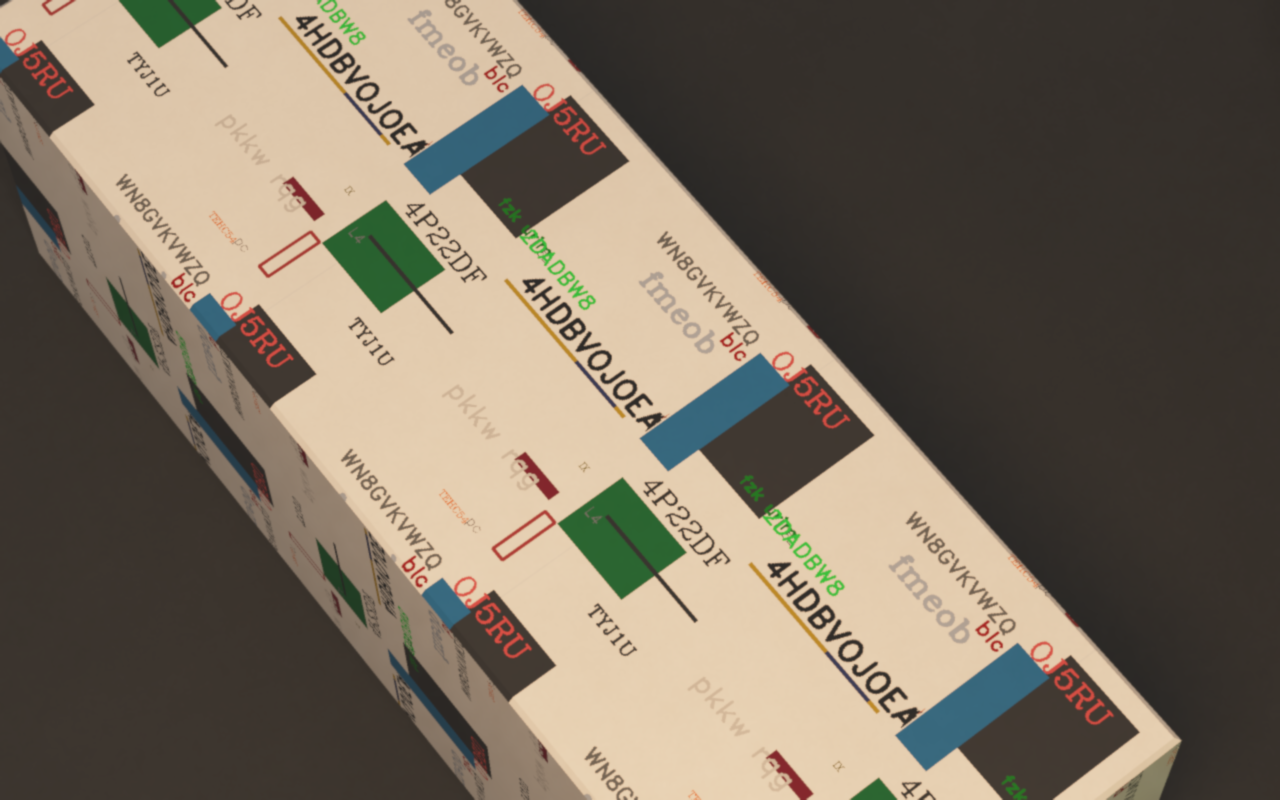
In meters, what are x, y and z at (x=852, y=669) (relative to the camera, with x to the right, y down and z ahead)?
(0.030, 0.038, 0.489)

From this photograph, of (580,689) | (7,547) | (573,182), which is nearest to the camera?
(580,689)

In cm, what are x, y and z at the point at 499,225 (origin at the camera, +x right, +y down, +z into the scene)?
(-2.1, -2.6, 52.0)

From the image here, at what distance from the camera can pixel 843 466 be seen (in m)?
0.502

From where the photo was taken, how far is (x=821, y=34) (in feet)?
2.035

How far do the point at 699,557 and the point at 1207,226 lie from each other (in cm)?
14.9

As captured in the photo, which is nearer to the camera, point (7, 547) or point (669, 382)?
point (669, 382)

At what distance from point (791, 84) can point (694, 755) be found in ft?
0.558

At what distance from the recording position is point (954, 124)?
24.09 inches

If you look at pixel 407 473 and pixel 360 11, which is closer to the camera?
pixel 407 473

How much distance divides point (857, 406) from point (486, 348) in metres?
0.055

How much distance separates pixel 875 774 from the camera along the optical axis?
482mm

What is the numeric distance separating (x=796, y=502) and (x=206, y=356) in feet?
0.308

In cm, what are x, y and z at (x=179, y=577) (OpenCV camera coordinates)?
(-7.6, 2.9, 57.6)

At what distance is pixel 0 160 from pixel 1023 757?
0.227 m

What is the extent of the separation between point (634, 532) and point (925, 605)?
0.043 meters

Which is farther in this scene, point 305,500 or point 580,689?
point 305,500

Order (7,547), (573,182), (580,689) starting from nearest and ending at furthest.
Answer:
(580,689) → (573,182) → (7,547)

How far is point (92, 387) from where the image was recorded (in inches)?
23.27

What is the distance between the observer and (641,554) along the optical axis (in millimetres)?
496

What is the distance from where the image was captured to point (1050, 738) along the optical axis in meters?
0.484

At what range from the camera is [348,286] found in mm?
515

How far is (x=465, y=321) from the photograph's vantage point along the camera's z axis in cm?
51.3
